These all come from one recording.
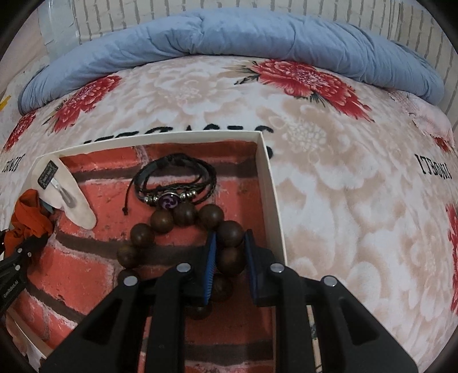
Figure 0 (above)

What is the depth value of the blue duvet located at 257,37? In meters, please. about 0.324 m
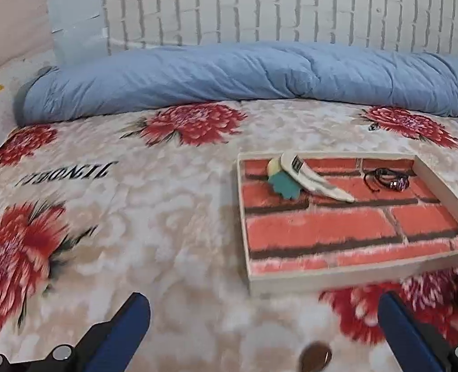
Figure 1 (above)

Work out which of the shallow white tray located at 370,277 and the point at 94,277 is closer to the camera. the shallow white tray located at 370,277
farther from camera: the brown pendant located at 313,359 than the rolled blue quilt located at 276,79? no
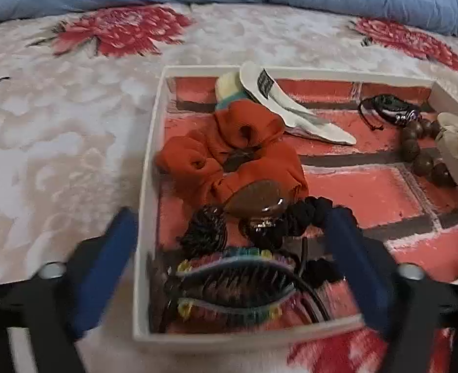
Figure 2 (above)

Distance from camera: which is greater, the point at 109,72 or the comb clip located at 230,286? the point at 109,72
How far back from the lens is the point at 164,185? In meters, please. about 0.209 m
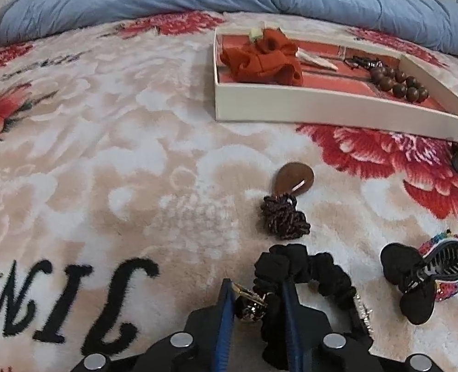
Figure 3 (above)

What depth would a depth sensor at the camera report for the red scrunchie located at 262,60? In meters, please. about 0.275 m
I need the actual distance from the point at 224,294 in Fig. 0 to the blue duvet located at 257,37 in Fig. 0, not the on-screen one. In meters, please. about 0.509 m
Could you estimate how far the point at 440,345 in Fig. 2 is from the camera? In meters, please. about 0.134 m
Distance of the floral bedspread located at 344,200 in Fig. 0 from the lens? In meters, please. about 0.149 m
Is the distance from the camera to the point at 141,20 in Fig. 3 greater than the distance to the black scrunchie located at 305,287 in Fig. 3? yes
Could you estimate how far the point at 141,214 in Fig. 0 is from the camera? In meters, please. about 0.140 m
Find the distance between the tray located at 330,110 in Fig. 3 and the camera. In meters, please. about 0.236 m
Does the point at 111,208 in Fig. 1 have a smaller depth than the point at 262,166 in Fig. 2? no
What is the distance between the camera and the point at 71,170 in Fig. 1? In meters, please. about 0.515 m
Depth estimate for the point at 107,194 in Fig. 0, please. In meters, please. about 0.149 m
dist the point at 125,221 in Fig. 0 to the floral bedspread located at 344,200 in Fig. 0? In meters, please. about 0.208 m
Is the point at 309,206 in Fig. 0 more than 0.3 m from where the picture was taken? no
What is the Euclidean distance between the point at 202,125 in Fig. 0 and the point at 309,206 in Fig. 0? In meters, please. about 0.149 m
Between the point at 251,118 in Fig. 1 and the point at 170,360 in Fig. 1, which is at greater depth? the point at 251,118 in Fig. 1
